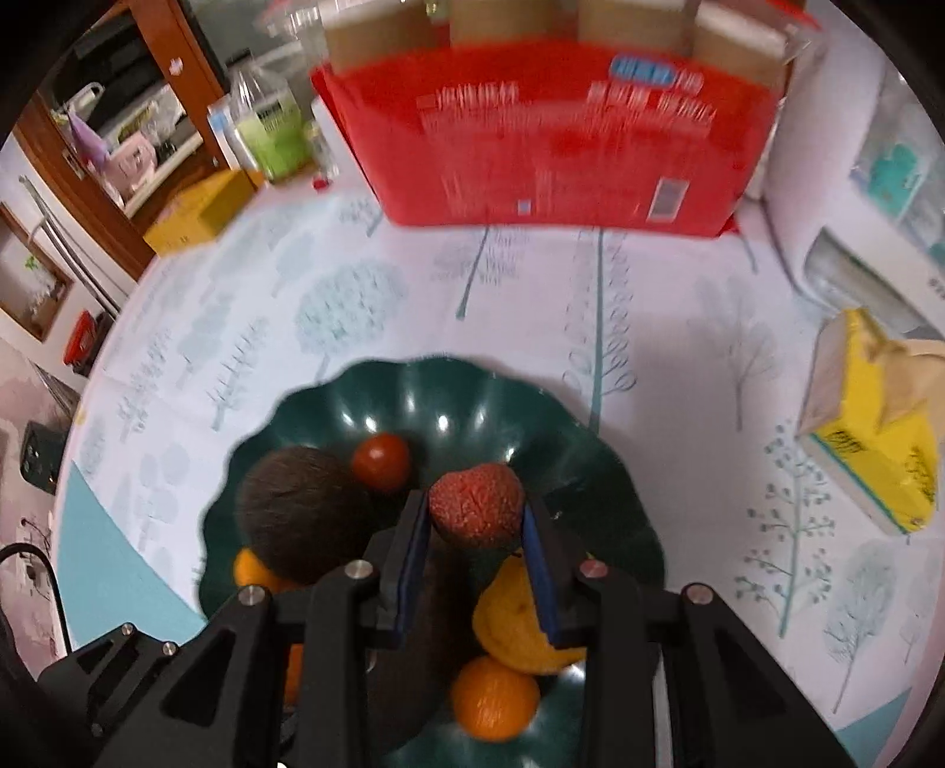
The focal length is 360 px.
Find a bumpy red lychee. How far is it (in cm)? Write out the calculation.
Position in the image: (477, 505)
Opposite edges: (429, 510), (523, 502)
Size in the image = √((523 - 429)² + (510 - 502)²) = 94 px
Real size ≈ 3.0 cm
Depth = focal length × real size / size in the image = 360 × 3.0 / 94 = 11.5 cm
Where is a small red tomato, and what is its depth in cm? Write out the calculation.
Position in the image: (382, 459)
Opposite edges: (354, 452), (410, 471)
Size in the image = √((410 - 354)² + (471 - 452)²) = 59 px
Real size ≈ 2.8 cm
Depth = focal length × real size / size in the image = 360 × 2.8 / 59 = 17.1 cm
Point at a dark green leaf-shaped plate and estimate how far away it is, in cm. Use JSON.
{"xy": [460, 417], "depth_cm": 17.3}
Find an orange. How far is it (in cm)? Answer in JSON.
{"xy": [494, 699], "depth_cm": 10.2}
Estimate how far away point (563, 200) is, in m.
0.207
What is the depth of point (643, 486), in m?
0.162
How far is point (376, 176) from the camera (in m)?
0.205
